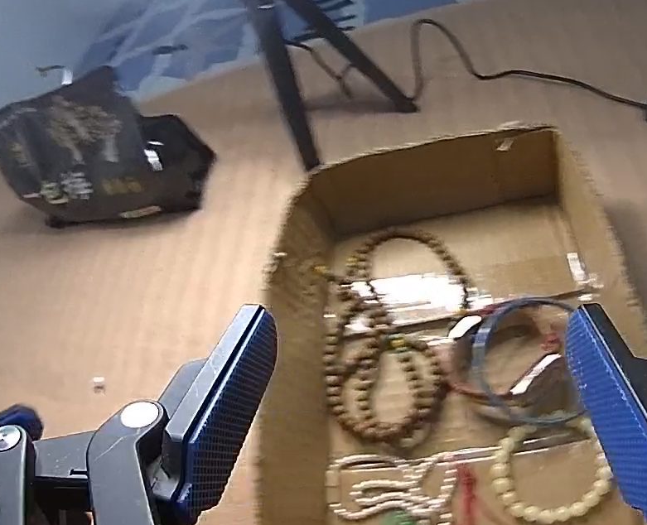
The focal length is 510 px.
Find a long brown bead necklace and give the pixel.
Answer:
(383,333)

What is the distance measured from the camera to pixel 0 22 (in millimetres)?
686

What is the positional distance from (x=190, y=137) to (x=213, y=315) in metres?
0.164

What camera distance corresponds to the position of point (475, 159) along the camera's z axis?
28.9cm

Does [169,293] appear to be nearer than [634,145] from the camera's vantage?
No

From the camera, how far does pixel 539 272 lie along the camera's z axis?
275 millimetres

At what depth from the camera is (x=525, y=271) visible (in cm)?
28.0

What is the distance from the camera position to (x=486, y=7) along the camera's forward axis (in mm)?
452

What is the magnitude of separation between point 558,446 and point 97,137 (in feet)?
1.338

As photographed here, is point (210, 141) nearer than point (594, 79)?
No

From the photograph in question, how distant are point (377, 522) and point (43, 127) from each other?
41.3 cm

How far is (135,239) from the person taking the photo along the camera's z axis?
44.8 cm

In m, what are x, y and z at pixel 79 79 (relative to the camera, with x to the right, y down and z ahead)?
(-0.197, -0.132, 0.350)

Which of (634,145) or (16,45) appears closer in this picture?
(634,145)

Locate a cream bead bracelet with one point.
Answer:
(552, 482)

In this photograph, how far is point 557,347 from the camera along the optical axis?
0.232 meters

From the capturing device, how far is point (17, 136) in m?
0.429

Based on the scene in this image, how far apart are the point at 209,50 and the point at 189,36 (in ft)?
0.281

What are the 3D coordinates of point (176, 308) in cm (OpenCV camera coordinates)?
(-11.4, 3.7, 38.2)
